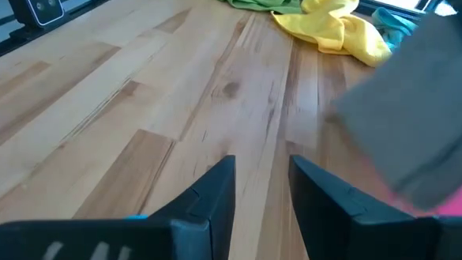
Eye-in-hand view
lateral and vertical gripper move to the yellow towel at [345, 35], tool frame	17.5 cm to the right and 4.1 cm up
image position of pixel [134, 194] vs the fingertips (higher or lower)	lower
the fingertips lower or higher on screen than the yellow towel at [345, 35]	lower
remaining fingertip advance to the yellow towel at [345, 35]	37.7 cm
